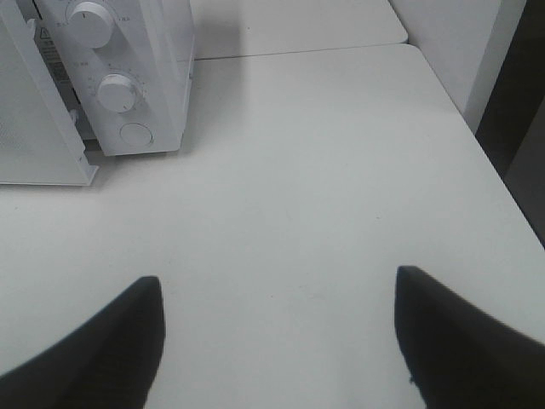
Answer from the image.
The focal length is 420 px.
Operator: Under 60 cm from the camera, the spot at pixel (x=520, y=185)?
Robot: no
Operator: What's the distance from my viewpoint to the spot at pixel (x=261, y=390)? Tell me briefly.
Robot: I'd say 32.3 cm.
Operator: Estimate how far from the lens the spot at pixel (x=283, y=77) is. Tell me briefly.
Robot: Close to 63.4 cm.
